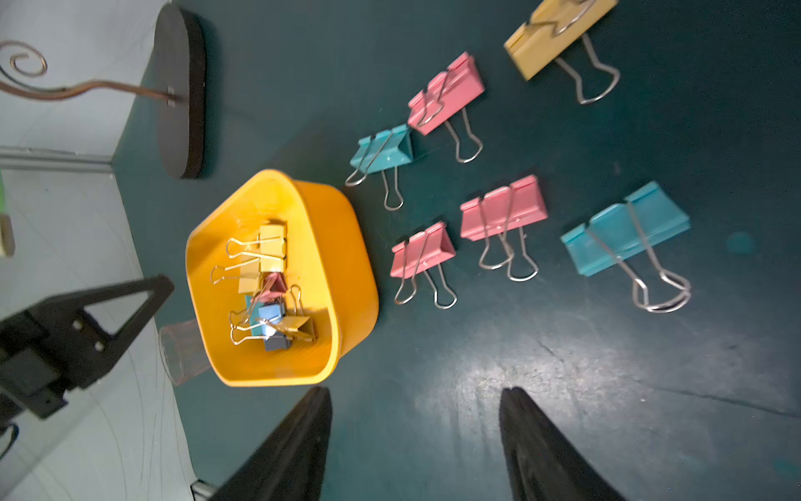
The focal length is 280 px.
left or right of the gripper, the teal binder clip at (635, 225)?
From what I can see, right.
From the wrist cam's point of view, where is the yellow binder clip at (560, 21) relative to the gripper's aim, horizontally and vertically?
That's 8.2 cm right and 12.1 cm up.
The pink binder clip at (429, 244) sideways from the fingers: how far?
Maybe 1.5 cm right.
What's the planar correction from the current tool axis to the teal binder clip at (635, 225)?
Move the gripper 11.3 cm right and 3.3 cm up.
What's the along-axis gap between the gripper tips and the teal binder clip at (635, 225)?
6.9 cm ahead.
